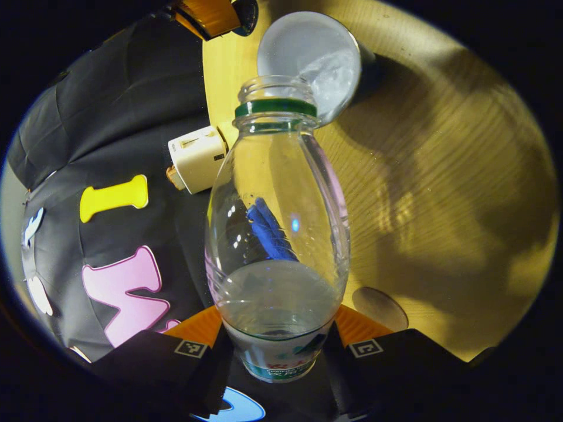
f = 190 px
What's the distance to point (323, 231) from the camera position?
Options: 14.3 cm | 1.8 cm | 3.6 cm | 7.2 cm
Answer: 7.2 cm
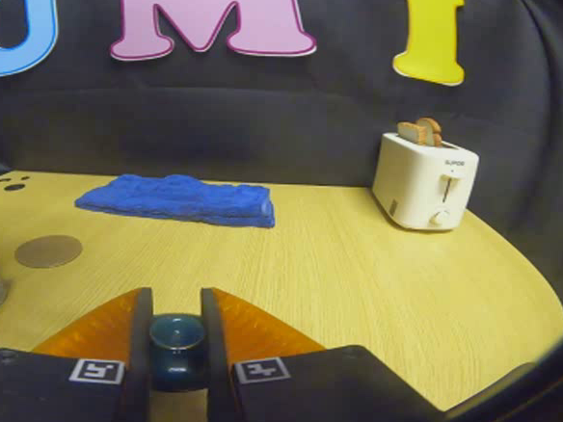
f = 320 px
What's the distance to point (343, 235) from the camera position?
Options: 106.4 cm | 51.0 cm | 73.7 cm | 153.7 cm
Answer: 51.0 cm
